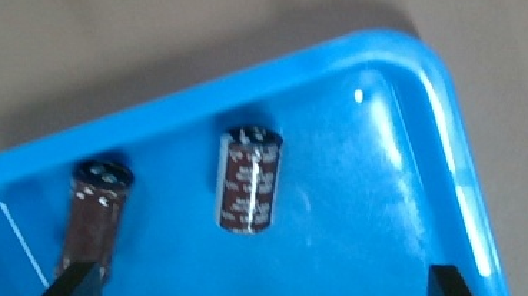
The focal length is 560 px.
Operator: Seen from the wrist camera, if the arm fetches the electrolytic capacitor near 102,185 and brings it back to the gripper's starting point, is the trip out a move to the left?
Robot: Yes.
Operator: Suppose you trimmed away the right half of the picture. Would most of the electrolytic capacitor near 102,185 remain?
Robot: Yes.
